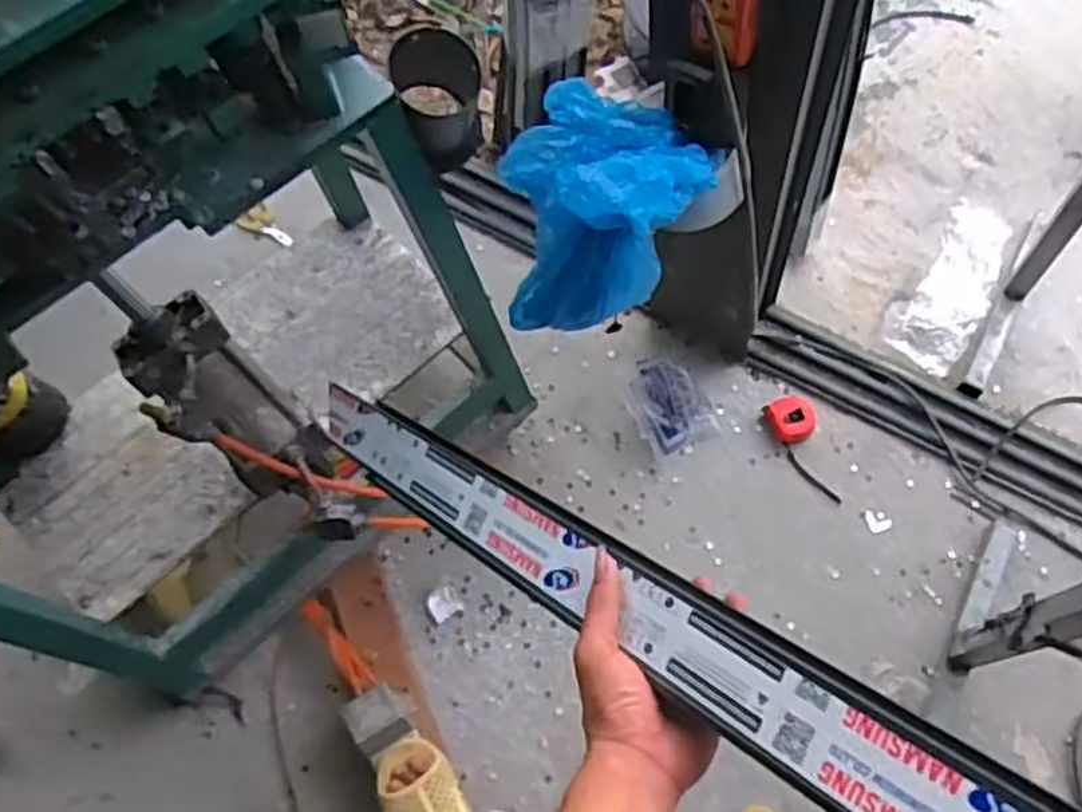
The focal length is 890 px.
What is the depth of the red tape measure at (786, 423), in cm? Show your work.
Endpoints: (781, 397), (803, 441)
Actual span: about 8.7 cm
Span in the image = sqrt((803 - 781)^2 + (441 - 397)^2) = 49 px
Distance from the camera = focal length * actual span / span in the image = 890 * 8.7 / 49 = 158.0 cm
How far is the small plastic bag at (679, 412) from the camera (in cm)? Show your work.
Endpoints: (644, 360), (693, 443)
Actual span: about 16.5 cm
Span in the image = sqrt((693 - 644)^2 + (443 - 360)^2) = 96 px
Distance from the camera = focal length * actual span / span in the image = 890 * 16.5 / 96 = 153.0 cm
